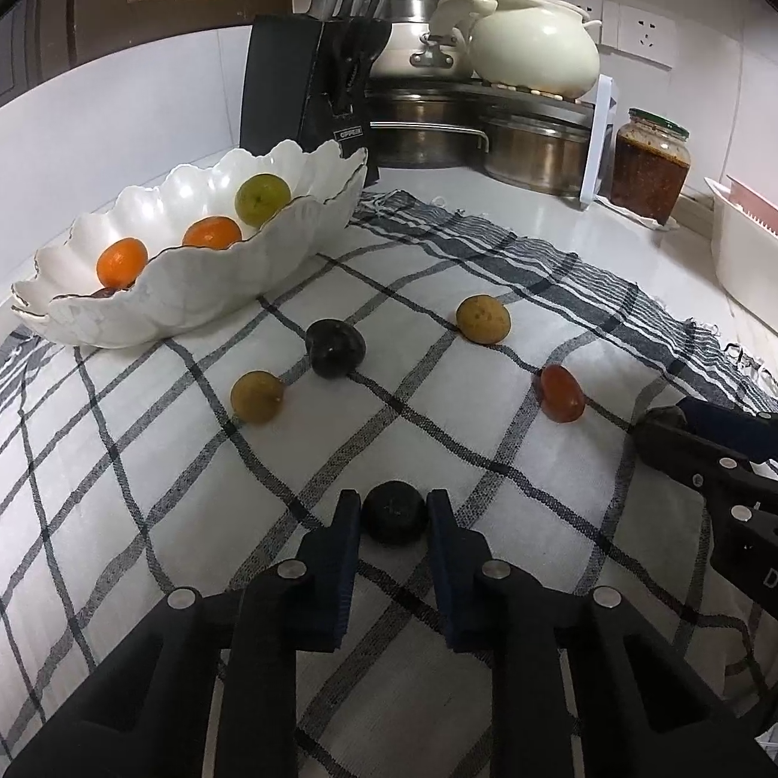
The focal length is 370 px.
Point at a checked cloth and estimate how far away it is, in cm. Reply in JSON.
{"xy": [97, 479], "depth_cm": 13.4}
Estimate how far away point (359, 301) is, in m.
0.211
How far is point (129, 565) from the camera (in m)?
0.110
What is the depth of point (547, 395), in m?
0.154
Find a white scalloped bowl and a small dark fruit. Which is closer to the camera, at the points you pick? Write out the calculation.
White scalloped bowl: pixel (205, 288), depth ≈ 15.3 cm
Small dark fruit: pixel (394, 513), depth ≈ 11.7 cm
Comparison: 11.7 < 15.3
Closer: small dark fruit
